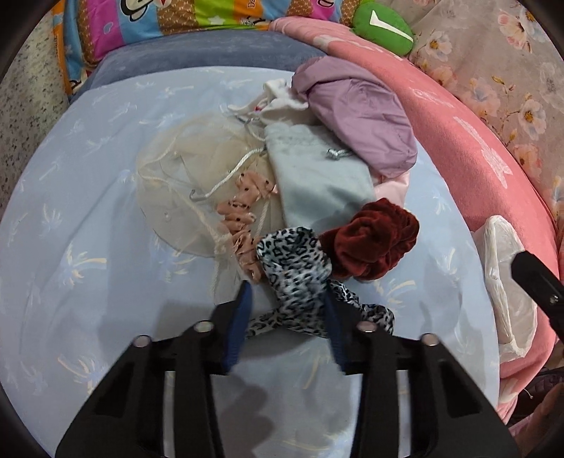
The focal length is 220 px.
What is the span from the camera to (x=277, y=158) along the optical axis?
5.60 inches

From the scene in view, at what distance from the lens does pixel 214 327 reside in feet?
0.249

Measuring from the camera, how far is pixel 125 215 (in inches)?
5.41

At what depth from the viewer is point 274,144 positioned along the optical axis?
14.7 cm

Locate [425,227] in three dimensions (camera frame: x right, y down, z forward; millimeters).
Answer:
(151, -3, 202)

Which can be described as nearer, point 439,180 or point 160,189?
point 160,189

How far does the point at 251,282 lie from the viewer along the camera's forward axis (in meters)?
0.133

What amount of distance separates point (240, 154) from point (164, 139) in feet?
0.343

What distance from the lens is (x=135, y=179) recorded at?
15.5cm

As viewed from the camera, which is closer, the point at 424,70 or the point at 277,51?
the point at 277,51

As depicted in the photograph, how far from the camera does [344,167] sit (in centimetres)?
15.2

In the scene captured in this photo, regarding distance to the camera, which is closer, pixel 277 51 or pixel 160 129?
pixel 160 129

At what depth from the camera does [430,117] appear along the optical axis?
35.2 centimetres

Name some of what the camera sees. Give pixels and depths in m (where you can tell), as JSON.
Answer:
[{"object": "purple pouch", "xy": [359, 116], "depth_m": 0.150}, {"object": "beige mesh bag", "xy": [187, 180]}, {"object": "dark red velvet scrunchie", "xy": [373, 240], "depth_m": 0.109}, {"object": "pink dotted scrunchie", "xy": [239, 215], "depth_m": 0.132}, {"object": "leopard-print scrunchie", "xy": [292, 261], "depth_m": 0.113}, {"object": "grey pouch", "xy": [317, 176], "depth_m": 0.143}]

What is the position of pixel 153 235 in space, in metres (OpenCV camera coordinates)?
(-0.097, 0.004, 0.136)

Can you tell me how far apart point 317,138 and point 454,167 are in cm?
38.5

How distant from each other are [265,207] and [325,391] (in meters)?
0.129

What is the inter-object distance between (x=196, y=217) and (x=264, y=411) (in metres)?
0.142
